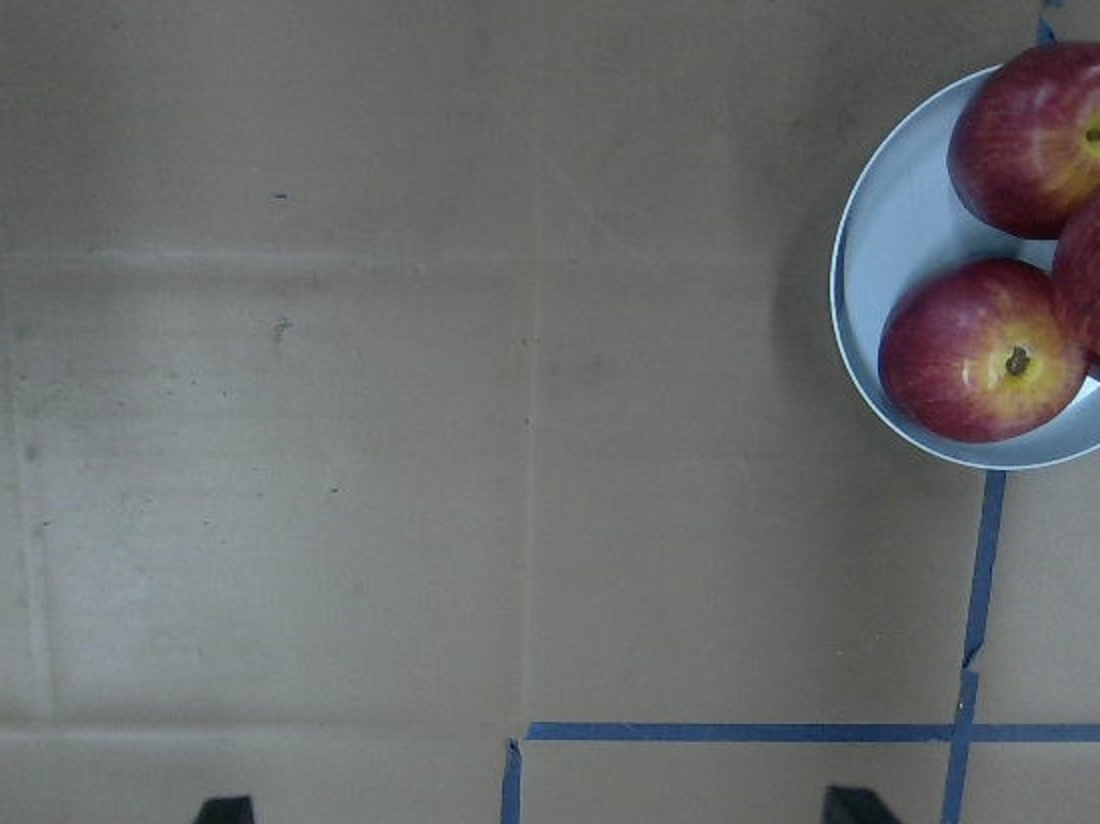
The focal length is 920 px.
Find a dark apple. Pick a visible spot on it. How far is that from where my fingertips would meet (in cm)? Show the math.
Where the fingertips would meet: at (534, 821), depth ≈ 16.0 cm
Dark apple: at (977, 361), depth ≈ 38.1 cm
Ahead = object depth - fingertip depth = 38.1 - 16.0 = 22.1 cm
Right of the fingertips ≈ 19.7 cm
Down from the fingertips ≈ -10.7 cm
Total distance = √(ahead² + right² + down²) = √(22.1² + 19.7² + (-10.7)²) = 31.5 cm
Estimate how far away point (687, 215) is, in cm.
43.4
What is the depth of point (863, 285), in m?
0.438
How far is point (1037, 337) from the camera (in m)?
0.377
